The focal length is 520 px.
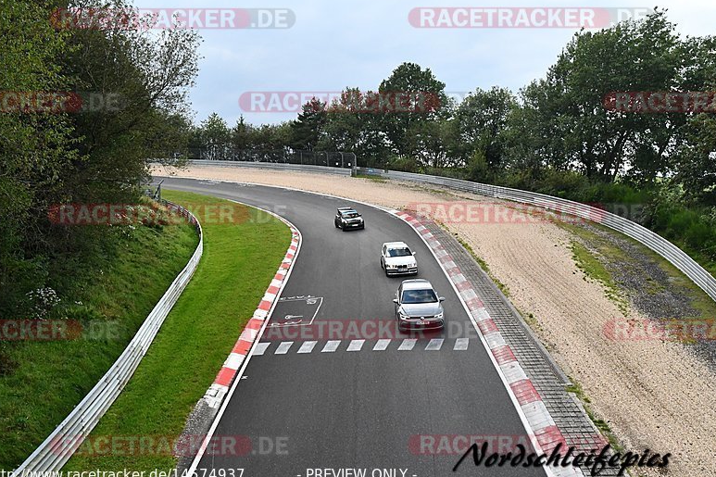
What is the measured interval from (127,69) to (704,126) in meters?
30.5

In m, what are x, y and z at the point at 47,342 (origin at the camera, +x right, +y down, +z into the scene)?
(-9.72, 3.25, 16.41)

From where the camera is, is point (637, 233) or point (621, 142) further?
point (621, 142)

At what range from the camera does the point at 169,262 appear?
26.6m

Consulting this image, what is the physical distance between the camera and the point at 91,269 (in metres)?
21.3

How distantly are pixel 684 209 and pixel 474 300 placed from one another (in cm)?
1759

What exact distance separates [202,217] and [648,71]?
35815 mm

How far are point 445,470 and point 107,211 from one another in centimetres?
1768

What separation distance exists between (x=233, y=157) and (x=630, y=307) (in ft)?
191

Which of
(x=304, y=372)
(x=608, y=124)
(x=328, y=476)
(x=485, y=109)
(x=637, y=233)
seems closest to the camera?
(x=328, y=476)

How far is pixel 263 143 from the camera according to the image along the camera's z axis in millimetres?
73668

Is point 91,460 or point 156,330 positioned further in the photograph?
point 156,330

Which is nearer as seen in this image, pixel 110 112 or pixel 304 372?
pixel 304 372

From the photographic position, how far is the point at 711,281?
77.4 feet

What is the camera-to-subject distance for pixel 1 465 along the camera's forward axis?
1184 centimetres

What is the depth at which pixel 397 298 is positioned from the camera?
20.4 metres

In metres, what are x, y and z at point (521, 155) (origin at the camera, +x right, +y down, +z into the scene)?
(14.80, -7.53, 47.33)

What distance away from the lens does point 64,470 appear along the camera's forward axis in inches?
494

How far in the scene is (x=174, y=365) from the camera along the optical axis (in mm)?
17437

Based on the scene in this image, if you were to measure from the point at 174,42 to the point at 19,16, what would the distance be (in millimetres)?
11732

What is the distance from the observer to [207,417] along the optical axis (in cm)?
1464

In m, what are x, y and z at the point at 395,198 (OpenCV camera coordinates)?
(3.23, -3.39, 44.59)

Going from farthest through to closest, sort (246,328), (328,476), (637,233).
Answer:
(637,233) → (246,328) → (328,476)
